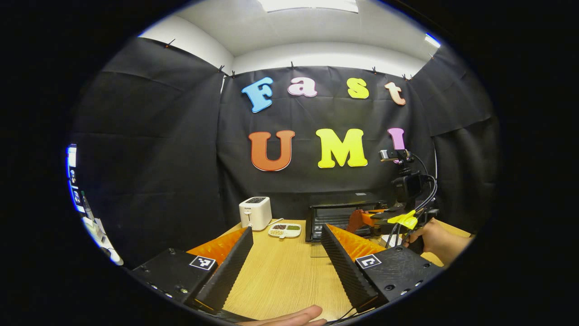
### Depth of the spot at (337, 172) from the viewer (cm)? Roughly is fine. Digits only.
83

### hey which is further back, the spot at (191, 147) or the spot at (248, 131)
spot at (248, 131)

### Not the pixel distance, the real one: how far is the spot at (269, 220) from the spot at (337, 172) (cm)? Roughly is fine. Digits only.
50

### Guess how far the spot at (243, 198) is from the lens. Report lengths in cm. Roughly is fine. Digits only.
91

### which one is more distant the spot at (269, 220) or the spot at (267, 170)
spot at (267, 170)

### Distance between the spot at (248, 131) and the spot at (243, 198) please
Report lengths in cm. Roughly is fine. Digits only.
51

